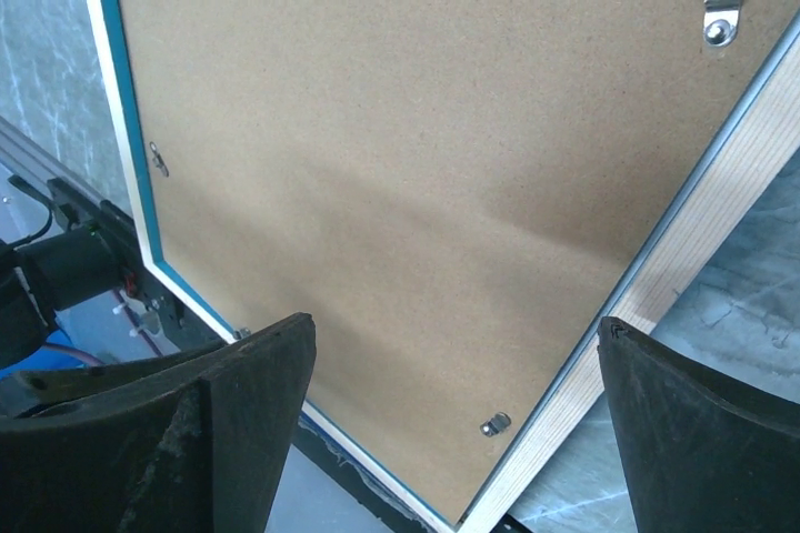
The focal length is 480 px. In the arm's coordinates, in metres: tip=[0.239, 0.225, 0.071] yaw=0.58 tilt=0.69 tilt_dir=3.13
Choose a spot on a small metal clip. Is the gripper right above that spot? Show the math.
Small metal clip: pixel (721, 38)
Where the gripper would land: (536, 257)
Error right in the image ≈ 0.048 m
Error up in the image ≈ 0.079 m
Image right, in the arm's axes = (cos(yaw), sin(yaw)) = (cos(0.58), sin(0.58)) = (0.836, 0.548)
Image up, in the arm's axes = (-sin(yaw), cos(yaw)) = (-0.548, 0.836)
Move = error right · image right + error up · image up = 0.048 · (0.836, 0.548) + 0.079 · (-0.548, 0.836) = (-0.003, 0.092) m
Goal = tip + move = (0.239, 0.225) + (-0.003, 0.092) = (0.236, 0.317) m
Distance to move = √((-0.003)² + 0.092²) = 0.092 m
Lined up (within 0.02 m)? 0.092 ≥ 0.02, so no
